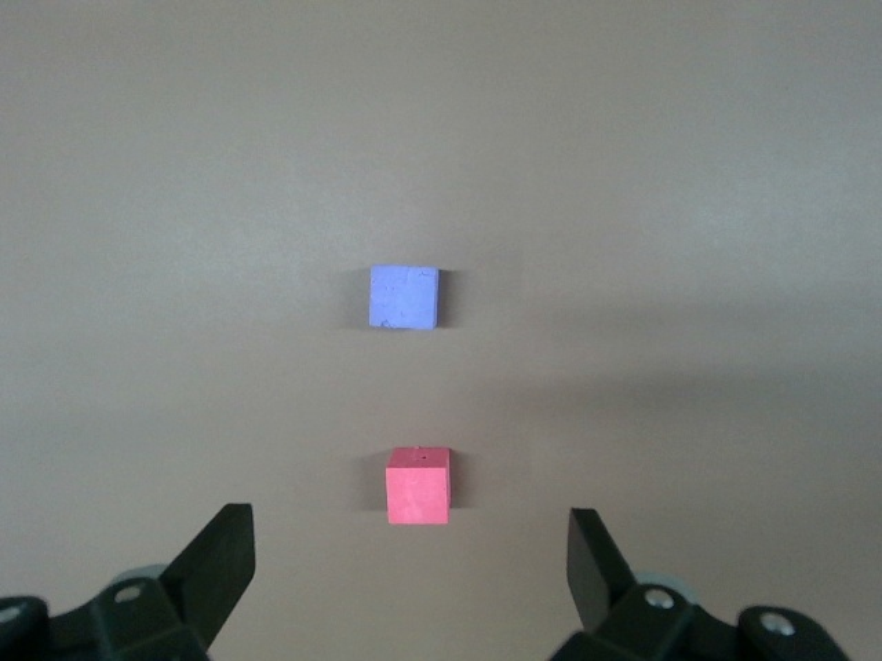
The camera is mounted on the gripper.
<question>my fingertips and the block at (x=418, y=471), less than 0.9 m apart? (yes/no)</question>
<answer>Yes.</answer>
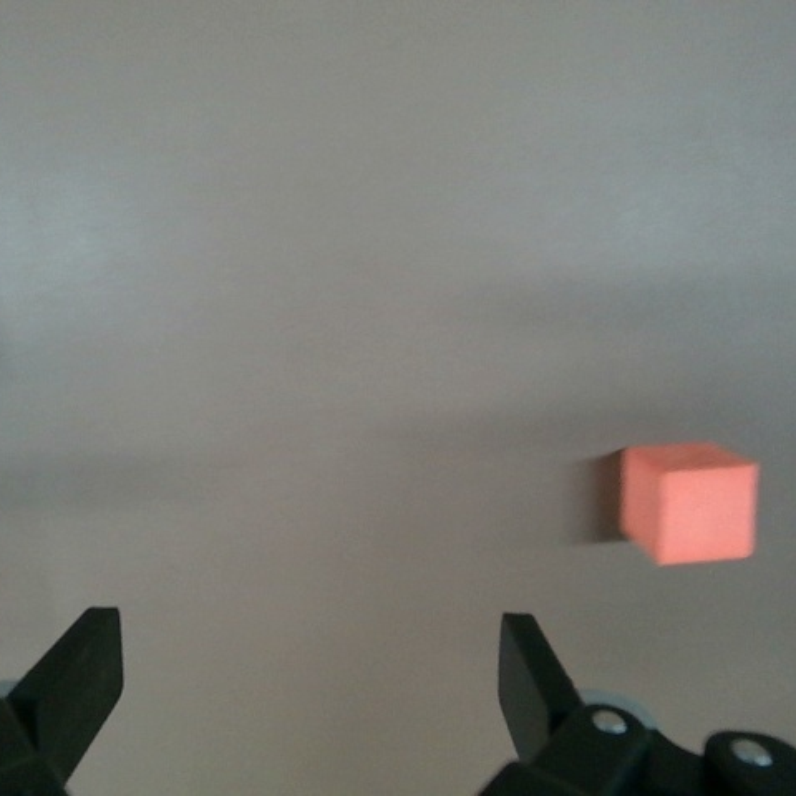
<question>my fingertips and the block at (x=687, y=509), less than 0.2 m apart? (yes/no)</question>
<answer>No.</answer>
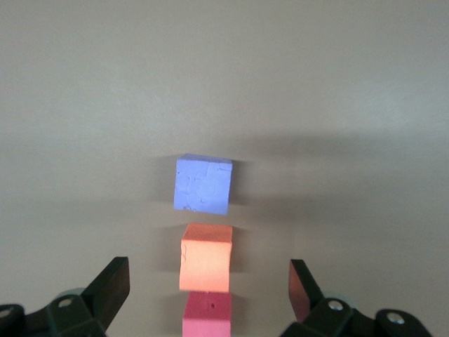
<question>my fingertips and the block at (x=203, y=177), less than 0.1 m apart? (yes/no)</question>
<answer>No.</answer>
